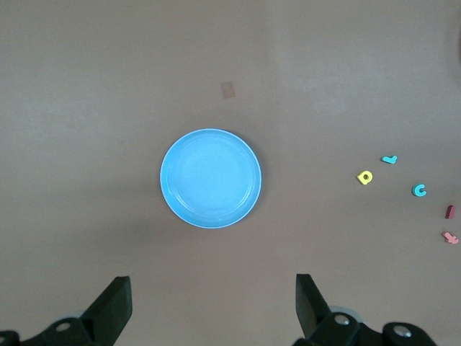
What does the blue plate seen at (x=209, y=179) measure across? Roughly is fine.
approximately 20 centimetres
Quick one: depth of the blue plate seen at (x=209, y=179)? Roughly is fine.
approximately 56 centimetres
